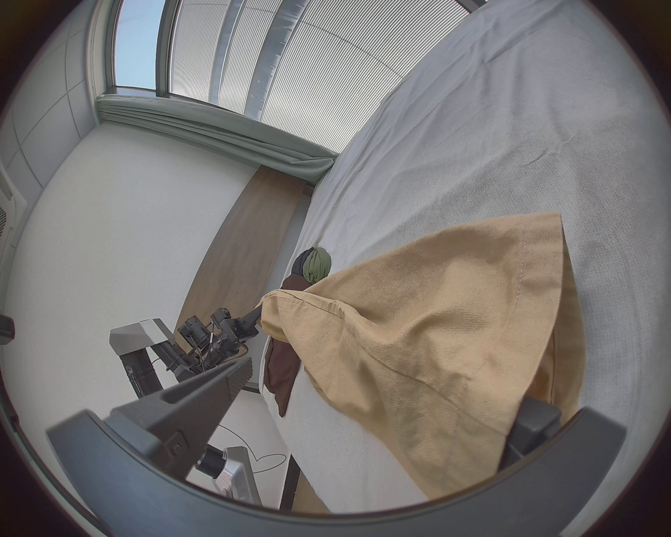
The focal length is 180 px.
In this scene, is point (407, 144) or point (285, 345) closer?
point (407, 144)

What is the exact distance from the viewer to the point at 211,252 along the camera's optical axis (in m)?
0.92

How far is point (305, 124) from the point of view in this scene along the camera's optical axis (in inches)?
39.83

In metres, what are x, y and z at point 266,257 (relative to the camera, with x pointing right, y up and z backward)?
(-0.416, 0.066, -1.057)

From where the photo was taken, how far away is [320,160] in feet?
3.73

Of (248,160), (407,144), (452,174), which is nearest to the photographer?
(452,174)

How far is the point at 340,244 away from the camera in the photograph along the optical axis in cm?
48.7

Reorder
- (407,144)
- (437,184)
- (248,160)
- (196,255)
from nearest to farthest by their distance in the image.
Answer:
(437,184) → (407,144) → (196,255) → (248,160)

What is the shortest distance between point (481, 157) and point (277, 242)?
1.10m

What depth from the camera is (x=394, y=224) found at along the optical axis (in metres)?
0.30

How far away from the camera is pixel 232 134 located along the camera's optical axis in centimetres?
97.6

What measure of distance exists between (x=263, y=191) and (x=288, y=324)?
120.9 cm

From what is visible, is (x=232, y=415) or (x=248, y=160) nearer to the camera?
(x=232, y=415)

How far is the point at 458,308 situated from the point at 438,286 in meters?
0.04

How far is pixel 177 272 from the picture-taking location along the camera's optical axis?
0.81m

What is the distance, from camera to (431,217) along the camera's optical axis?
22.2 cm

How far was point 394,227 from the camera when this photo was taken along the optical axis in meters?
0.29

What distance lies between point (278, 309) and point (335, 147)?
1.26 m

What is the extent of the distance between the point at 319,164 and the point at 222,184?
714mm

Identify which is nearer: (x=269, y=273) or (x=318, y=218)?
(x=318, y=218)

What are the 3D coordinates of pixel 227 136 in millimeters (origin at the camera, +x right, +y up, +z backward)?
(-751, 922, -974)

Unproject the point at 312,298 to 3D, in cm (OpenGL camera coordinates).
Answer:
(-3.3, -4.3, -25.8)

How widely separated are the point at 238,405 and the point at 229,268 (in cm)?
73.5
